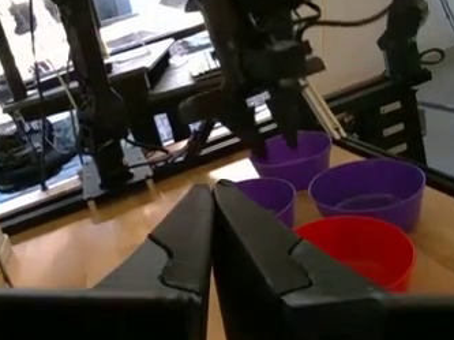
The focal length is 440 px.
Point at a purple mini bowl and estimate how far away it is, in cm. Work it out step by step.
Pixel: (371, 187)
Endpoints: (314, 179), (420, 199)
Apparent size = sqrt((420 - 314)^2 + (199 - 179)^2) = 108 px
Actual size ≈ 11.9 cm
Distance from the camera = focal length * actual size / apparent size = 440 * 11.9 / 108 = 48.5 cm
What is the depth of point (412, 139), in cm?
88.3
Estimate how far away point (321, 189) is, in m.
0.527
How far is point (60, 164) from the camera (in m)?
2.475
